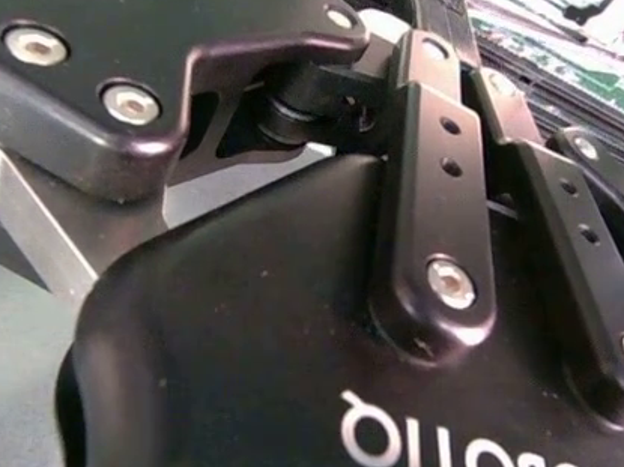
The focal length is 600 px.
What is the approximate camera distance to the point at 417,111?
0.10 m

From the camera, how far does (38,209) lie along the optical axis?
84 mm

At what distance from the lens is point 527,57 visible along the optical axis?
15.1 cm

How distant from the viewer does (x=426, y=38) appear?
131mm

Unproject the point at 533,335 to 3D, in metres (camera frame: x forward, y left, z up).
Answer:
(0.082, -0.031, -0.014)

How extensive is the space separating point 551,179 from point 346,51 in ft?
0.16

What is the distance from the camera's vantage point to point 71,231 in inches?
3.20

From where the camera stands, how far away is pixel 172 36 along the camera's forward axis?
0.10 meters

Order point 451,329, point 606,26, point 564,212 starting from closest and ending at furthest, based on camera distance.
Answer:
point 451,329
point 564,212
point 606,26

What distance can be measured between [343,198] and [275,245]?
16 millimetres

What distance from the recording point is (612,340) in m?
0.08

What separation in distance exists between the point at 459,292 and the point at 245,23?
0.210 feet

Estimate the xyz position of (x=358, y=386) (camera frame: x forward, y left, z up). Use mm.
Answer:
(67, -5, -17)

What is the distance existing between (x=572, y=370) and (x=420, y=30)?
0.09 meters

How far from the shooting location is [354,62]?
12.4 centimetres

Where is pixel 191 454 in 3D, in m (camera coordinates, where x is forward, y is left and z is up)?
(0.056, 0.011, -0.020)

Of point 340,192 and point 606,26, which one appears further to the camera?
point 606,26

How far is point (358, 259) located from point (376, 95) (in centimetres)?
5.5

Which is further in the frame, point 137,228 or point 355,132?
point 355,132

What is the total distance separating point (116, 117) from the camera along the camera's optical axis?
0.08 meters

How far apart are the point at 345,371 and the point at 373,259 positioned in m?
0.02

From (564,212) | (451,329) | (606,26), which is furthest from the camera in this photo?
(606,26)

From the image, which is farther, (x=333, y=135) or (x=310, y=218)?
(x=333, y=135)
